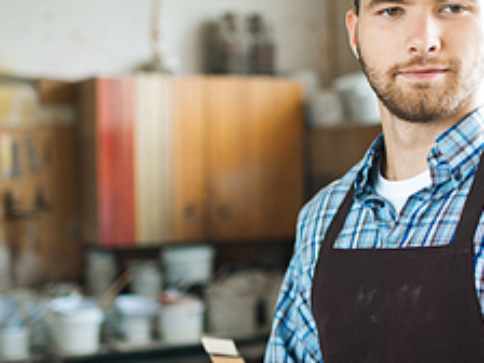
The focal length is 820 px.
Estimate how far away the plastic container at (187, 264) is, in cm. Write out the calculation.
Edge pixels: (161, 261), (214, 261)
True size ≈ 25.5 cm
Size in the image = 214 − 161 = 53 px
Depth = focal length × true size ÷ size in the image = 820 × 25.5 ÷ 53 = 394.5 cm
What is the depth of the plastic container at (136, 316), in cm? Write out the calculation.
Edge pixels: (136, 294), (136, 345)
True size ≈ 22.1 cm
Size in the image = 345 − 294 = 51 px
Depth = focal length × true size ÷ size in the image = 820 × 22.1 ÷ 51 = 355.3 cm
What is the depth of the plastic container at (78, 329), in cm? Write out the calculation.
Edge pixels: (75, 294), (75, 356)
True size ≈ 25.9 cm
Size in the image = 356 − 294 = 62 px
Depth = focal length × true size ÷ size in the image = 820 × 25.9 ÷ 62 = 342.5 cm
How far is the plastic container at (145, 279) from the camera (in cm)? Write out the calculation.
Edge pixels: (146, 259), (146, 297)
True size ≈ 17.7 cm
Size in the image = 297 − 259 = 38 px
Depth = focal length × true size ÷ size in the image = 820 × 17.7 ÷ 38 = 381.9 cm
